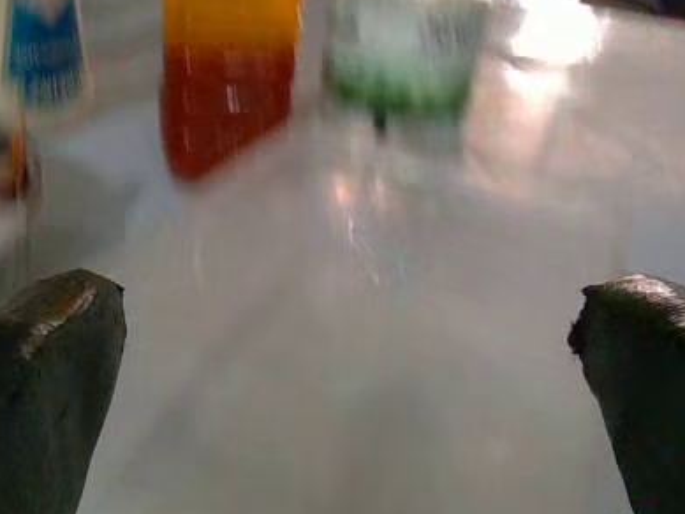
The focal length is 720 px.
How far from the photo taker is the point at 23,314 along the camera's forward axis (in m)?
0.073

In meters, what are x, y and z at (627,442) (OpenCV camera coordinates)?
(0.035, 0.023, 0.090)

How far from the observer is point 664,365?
0.081 metres

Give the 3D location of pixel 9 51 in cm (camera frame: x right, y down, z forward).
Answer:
(-14.2, -8.8, 29.5)

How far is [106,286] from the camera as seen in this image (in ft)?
0.301

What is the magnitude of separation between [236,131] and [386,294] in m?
0.122

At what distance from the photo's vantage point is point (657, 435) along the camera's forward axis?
0.270 ft

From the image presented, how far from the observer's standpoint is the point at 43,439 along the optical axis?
6.9cm

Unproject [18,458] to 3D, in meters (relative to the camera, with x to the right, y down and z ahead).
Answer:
(-0.030, 0.019, 0.064)

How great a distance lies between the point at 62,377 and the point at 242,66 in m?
0.250

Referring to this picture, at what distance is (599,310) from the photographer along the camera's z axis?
0.097m

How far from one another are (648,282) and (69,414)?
0.072 m

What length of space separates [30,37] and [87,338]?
260 millimetres

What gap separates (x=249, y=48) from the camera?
0.301 metres

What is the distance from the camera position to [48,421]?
7.0 centimetres

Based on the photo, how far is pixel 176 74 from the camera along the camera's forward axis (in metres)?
0.303
